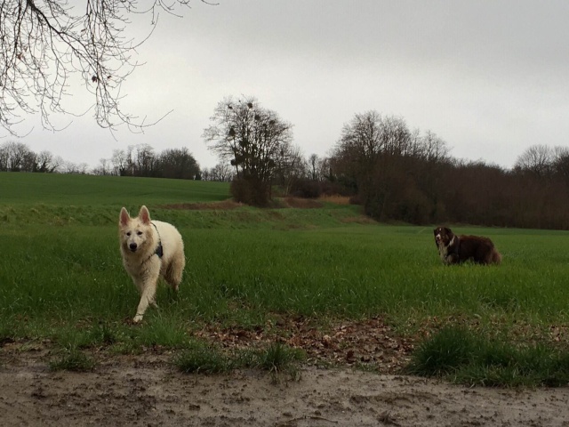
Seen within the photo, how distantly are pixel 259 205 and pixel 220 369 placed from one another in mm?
56647

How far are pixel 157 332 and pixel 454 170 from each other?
75.6 meters

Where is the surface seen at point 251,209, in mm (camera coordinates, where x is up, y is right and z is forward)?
(418, -3480, 55312)

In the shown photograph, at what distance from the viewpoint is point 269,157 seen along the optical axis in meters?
64.1

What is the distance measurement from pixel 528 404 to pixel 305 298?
425cm

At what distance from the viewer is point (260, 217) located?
5225 centimetres

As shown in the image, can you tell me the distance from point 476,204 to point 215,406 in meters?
74.9

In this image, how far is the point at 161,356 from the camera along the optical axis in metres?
5.55

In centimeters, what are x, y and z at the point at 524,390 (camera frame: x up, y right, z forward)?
(-152, 207, 455)

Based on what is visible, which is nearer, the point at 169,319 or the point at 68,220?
the point at 169,319

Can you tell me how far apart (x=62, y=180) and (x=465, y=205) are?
57.4 m

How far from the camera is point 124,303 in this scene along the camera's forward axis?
8.11 metres

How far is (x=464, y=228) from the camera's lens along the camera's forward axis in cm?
6188

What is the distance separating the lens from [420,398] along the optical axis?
14.0ft

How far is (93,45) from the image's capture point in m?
9.94

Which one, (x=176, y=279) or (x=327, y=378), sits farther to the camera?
(x=176, y=279)

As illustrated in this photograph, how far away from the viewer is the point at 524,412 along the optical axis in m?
4.04

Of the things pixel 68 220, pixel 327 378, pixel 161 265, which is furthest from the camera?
pixel 68 220

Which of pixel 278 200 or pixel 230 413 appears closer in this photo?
pixel 230 413

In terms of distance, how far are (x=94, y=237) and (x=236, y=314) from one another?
41.5ft

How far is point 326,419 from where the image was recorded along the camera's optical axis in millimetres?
3844

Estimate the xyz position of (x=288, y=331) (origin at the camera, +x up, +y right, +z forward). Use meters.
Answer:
(-1.54, 0.05, 6.95)

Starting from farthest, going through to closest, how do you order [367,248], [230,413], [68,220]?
[68,220]
[367,248]
[230,413]
